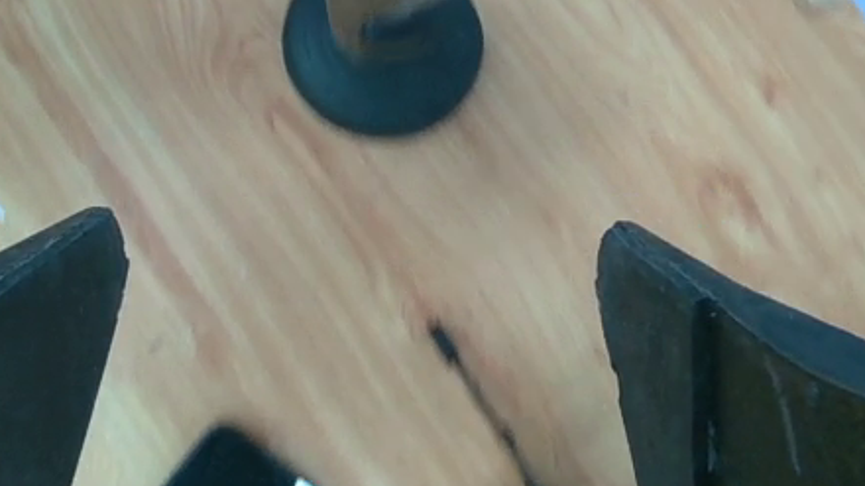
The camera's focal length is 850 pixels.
Query: distance left right from fingers to the phone stand seen at <390, 89> (millimeters)? Use signs: + is left.
Result: -5
Query: How much approach distance remains between the fingertips and the phone stand seen at <390, 89> (millimeters)?
Result: 228
